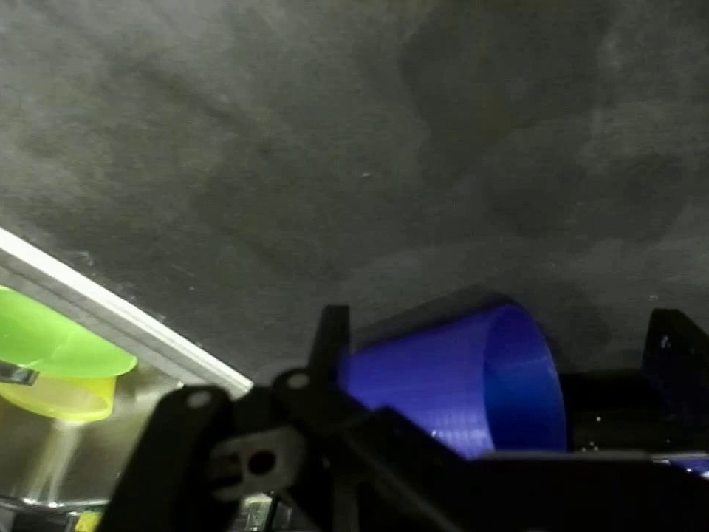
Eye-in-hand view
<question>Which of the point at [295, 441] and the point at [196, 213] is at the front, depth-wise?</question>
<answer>Of the two, the point at [295, 441] and the point at [196, 213], the one nearest the camera is the point at [295, 441].</answer>
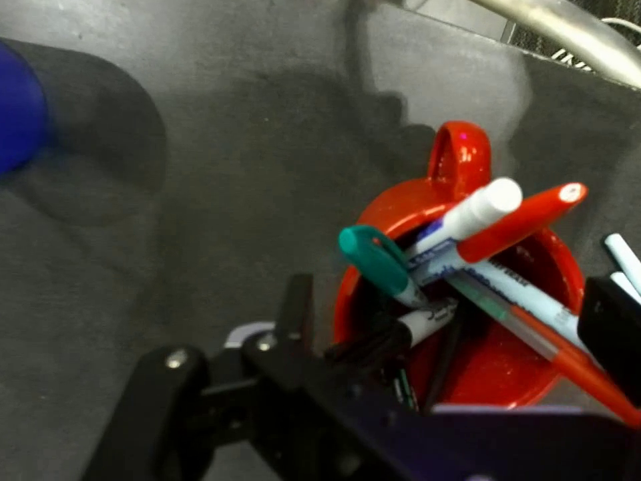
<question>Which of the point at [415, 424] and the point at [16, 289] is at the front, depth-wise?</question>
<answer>Of the two, the point at [415, 424] and the point at [16, 289], the one nearest the camera is the point at [415, 424].</answer>
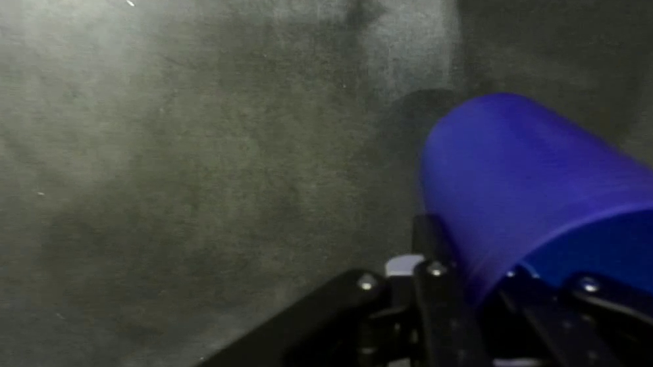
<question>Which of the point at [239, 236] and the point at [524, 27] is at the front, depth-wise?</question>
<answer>Of the two, the point at [239, 236] and the point at [524, 27], the one nearest the camera is the point at [524, 27].</answer>
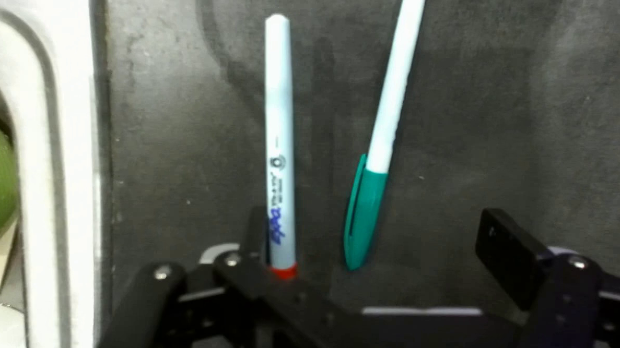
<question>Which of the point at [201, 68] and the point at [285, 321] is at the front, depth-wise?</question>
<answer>Of the two, the point at [201, 68] and the point at [285, 321], the one nearest the camera is the point at [285, 321].</answer>
